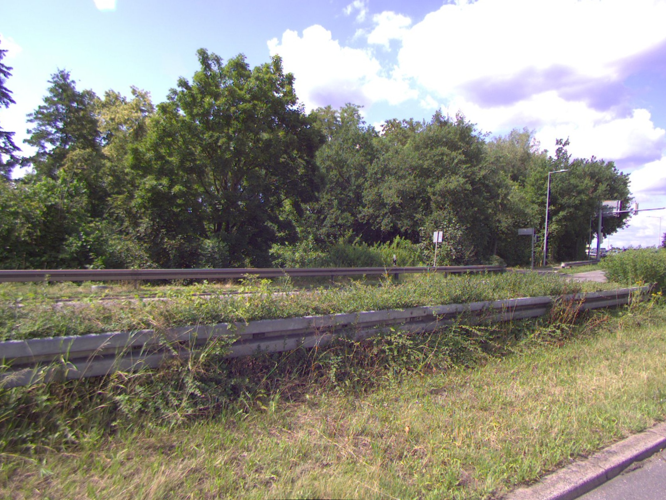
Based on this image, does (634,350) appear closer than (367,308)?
No

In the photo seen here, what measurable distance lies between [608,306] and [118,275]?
42.0ft

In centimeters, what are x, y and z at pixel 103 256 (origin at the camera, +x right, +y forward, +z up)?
(-874, 1528, -22)

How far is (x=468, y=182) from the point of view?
91.7 ft

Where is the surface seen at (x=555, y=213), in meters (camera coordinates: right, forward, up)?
(21.54, 40.80, 3.40)

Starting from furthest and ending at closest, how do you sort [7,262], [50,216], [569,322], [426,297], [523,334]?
[50,216]
[7,262]
[569,322]
[523,334]
[426,297]

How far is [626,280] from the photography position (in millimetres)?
9122

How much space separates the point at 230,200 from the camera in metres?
16.8

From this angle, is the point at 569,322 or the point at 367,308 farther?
the point at 569,322

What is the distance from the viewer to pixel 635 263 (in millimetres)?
8977

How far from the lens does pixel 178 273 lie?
13.7m

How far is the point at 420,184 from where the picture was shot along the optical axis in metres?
28.6

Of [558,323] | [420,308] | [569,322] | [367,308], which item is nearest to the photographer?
[367,308]

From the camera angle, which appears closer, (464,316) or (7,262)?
(464,316)

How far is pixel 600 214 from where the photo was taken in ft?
176

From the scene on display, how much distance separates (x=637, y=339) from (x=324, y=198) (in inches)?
1094

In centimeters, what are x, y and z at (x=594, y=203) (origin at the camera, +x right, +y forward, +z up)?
(2776, 4488, 473)

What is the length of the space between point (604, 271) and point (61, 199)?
17577 millimetres

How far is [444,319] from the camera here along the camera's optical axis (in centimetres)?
509

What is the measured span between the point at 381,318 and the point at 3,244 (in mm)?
15398

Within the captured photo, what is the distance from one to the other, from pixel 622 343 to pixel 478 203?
22535 mm

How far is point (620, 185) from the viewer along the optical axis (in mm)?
49759

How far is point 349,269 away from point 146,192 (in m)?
8.86
